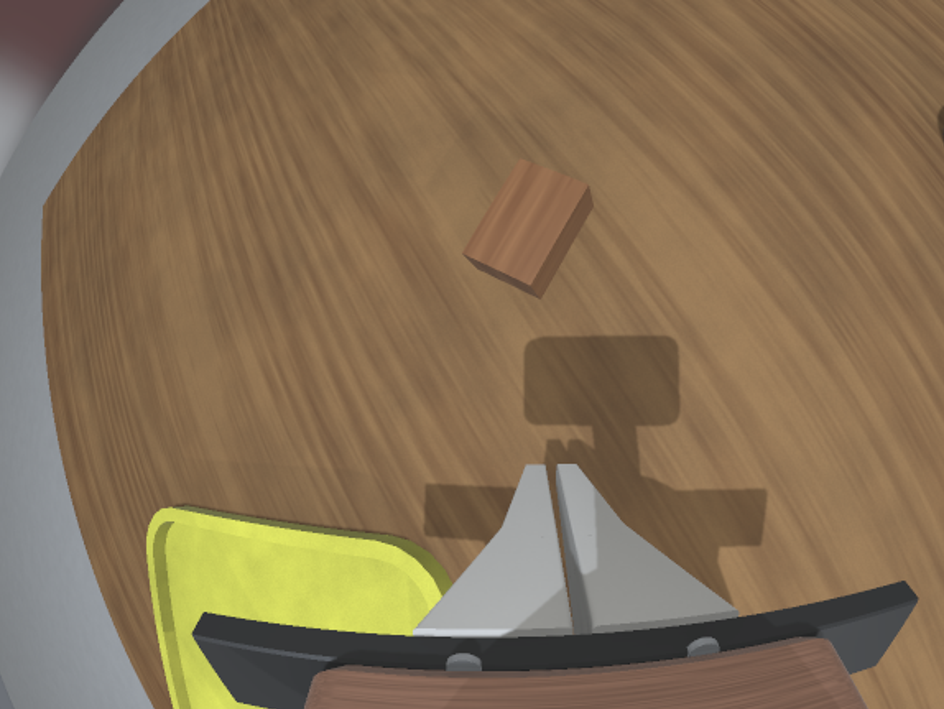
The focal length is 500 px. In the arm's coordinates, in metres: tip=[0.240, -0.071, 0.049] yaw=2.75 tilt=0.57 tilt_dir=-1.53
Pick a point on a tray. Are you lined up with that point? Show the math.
Tray: at (273, 594)
Going straight down, the gripper lands at: (578, 462)
Gap right in the picture ≈ -0.142 m
Gap up in the picture ≈ -0.065 m
Picture right, in the arm's axes = (cos(yaw), sin(yaw)) = (cos(2.75), sin(2.75)) = (-0.924, 0.382)
Picture up, in the arm's axes = (-sin(yaw), cos(yaw)) = (-0.382, -0.924)
Move = gap right × picture right + gap up × picture up = -0.142 × (-0.924, 0.382) + (-0.065) × (-0.382, -0.924) = (0.156, 0.006) m
New position = tip + move = (0.240, -0.071) + (0.156, 0.006) = (0.396, -0.065) m
Distance to move = √(0.156² + 0.006²) = 0.156 m
Lined up (within 0.02 m)? 0.156 ≥ 0.02, so no
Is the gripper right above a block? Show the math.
Block: at (530, 227)
Going straight down, the gripper lands at: (578, 462)
Gap right in the picture ≈ -0.013 m
Gap up in the picture ≈ 0.083 m
Picture right, in the arm's axes = (cos(yaw), sin(yaw)) = (cos(2.75), sin(2.75)) = (-0.924, 0.382)
Picture up, in the arm's axes = (-sin(yaw), cos(yaw)) = (-0.382, -0.924)
Move = gap right × picture right + gap up × picture up = -0.013 × (-0.924, 0.382) + 0.083 × (-0.382, -0.924) = (-0.020, -0.082) m
New position = tip + move = (0.240, -0.071) + (-0.020, -0.082) = (0.220, -0.153) m
Distance to move = √((-0.020)² + (-0.082)²) = 0.084 m
Lined up (within 0.02 m)? 0.084 ≥ 0.02, so no
